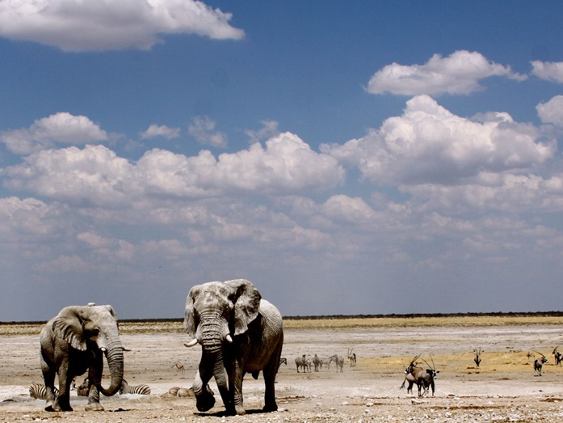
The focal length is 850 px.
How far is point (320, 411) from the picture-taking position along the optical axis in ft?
71.0

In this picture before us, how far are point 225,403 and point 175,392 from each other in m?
7.63

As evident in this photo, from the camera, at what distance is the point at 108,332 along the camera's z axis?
77.9 ft

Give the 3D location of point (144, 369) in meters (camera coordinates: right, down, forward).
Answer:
(-6.98, 8.07, 43.47)

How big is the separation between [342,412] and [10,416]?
886 centimetres

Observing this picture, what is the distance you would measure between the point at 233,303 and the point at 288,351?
4127cm

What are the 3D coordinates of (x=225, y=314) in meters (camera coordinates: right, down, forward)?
(-1.38, 2.55, 21.01)

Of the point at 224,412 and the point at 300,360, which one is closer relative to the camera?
the point at 224,412

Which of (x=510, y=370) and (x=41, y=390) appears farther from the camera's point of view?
(x=510, y=370)

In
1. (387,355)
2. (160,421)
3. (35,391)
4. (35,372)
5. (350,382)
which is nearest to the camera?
(160,421)

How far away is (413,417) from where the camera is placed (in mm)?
19354

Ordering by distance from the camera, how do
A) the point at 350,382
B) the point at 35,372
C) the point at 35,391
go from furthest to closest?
the point at 35,372 > the point at 350,382 > the point at 35,391

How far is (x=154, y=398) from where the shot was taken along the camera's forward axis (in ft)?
88.6

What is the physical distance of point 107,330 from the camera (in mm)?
23787

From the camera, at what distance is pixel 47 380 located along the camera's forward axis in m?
24.4

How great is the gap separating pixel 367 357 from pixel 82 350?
29.8m

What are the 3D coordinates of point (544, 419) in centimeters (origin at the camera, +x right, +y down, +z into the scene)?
(574, 454, 1811)

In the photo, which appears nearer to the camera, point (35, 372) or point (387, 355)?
point (35, 372)

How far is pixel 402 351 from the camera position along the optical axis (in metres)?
56.0

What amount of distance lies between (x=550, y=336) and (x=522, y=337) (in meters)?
2.91

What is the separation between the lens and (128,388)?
29755 millimetres

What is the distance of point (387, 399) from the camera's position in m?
26.2

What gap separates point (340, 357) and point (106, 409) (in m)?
22.4
